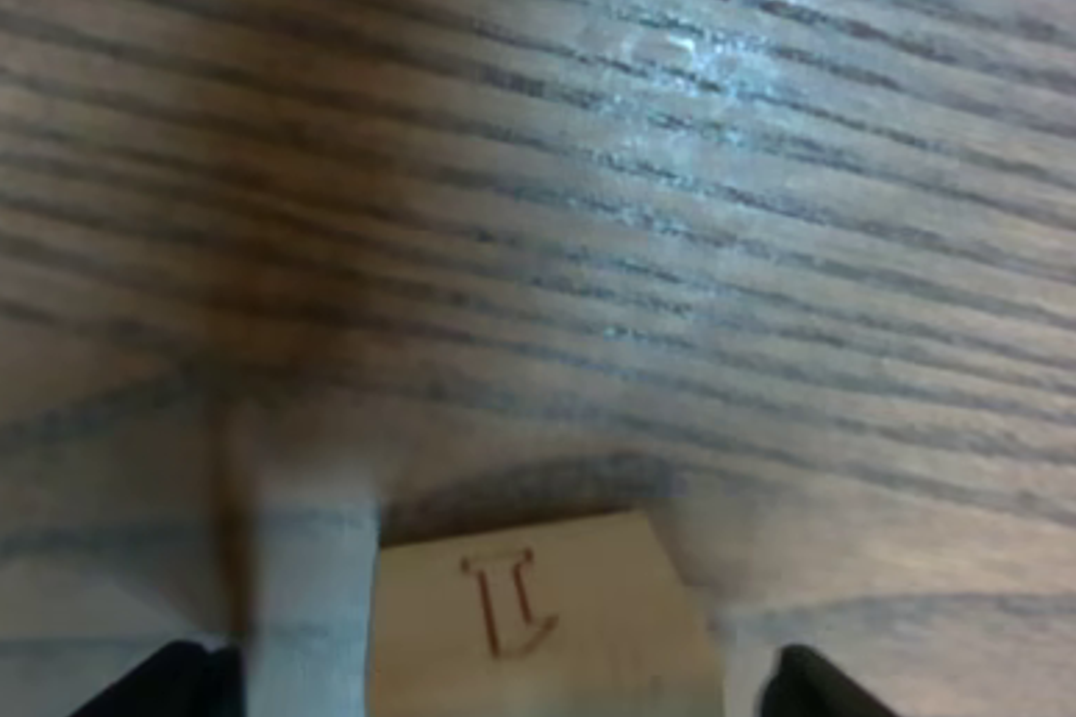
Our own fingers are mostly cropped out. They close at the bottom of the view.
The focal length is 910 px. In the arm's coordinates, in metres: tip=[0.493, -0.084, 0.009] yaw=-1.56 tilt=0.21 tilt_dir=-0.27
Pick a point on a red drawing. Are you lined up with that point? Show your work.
Red drawing: pixel (515, 629)
Where the gripper would land: (463, 696)
Error right in the picture ≈ 0.005 m
Error up in the picture ≈ 0.012 m
Picture right, in the arm's axes = (cos(yaw), sin(yaw)) = (cos(-1.56), sin(-1.56)) = (0.011, -1.000)
Picture up, in the arm's axes = (-sin(yaw), cos(yaw)) = (1.000, 0.011)
Move = error right * picture right + error up * picture up = 0.005 * (0.011, -1.000) + 0.012 * (1.000, 0.011) = (0.012, -0.005) m
Goal = tip + move = (0.493, -0.084) + (0.012, -0.005) = (0.505, -0.089) m
Length of the move = sqrt(0.012^2 + (-0.005)^2) = 0.013 m
Lined up (within 0.02 m)? 0.013 < 0.02, so yes
